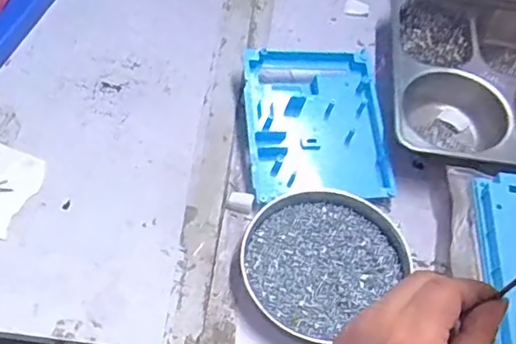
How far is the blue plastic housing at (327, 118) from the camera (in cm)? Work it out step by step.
Edge pixels: (265, 48), (265, 203)
Real size ≈ 14.4 cm
Apparent size = 203 - 48 = 155 px
Focal length ≈ 570 px
Distance = focal length * real size / apparent size = 570 * 14.4 / 155 = 53.0 cm
